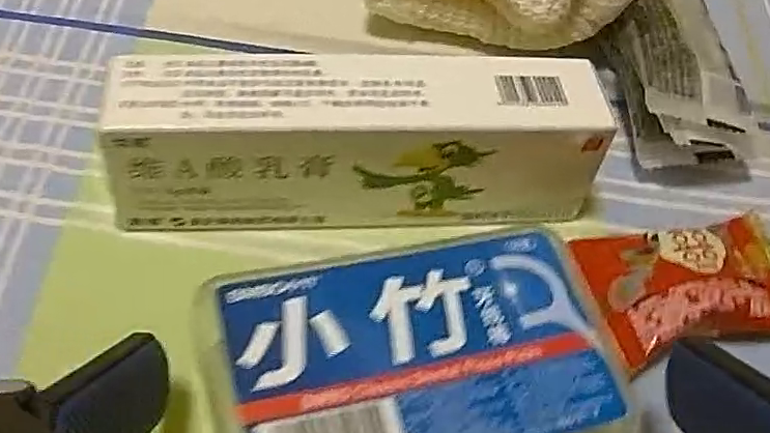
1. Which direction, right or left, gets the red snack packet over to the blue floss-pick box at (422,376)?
Left.
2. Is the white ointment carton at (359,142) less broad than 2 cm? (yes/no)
No.
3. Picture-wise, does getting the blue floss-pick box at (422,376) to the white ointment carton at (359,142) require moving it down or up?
Up.
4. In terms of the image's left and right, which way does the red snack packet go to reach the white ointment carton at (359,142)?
Left.
